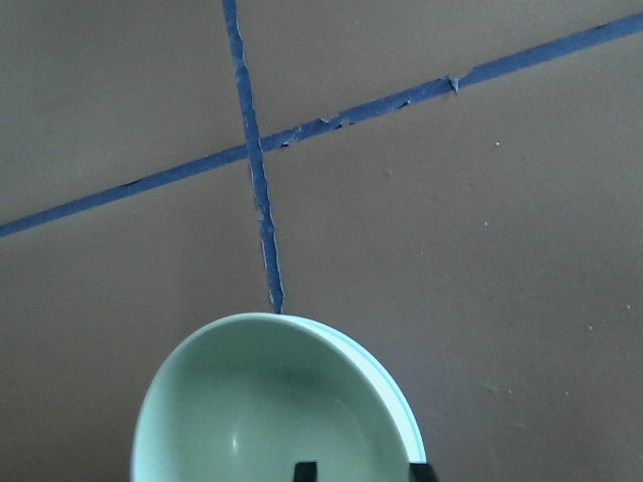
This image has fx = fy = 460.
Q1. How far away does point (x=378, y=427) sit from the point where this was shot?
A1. Looks like 0.239 m.

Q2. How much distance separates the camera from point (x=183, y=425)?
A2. Estimated at 0.250 m.

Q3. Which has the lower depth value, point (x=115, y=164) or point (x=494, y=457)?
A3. Pretty sure it's point (x=494, y=457).

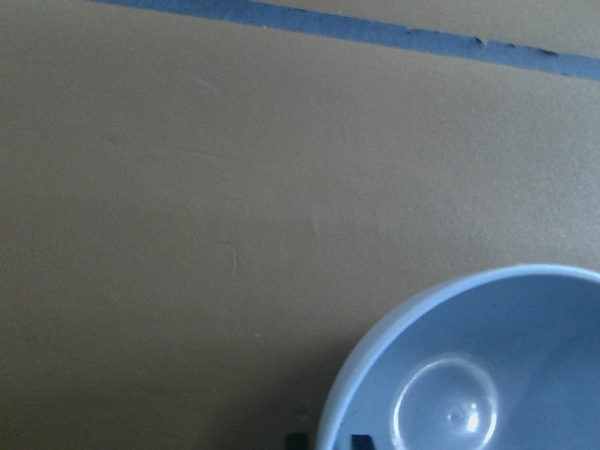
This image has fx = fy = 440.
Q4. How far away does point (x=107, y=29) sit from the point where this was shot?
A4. Looks like 0.169 m.

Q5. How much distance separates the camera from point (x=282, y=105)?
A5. Estimated at 0.177 m.

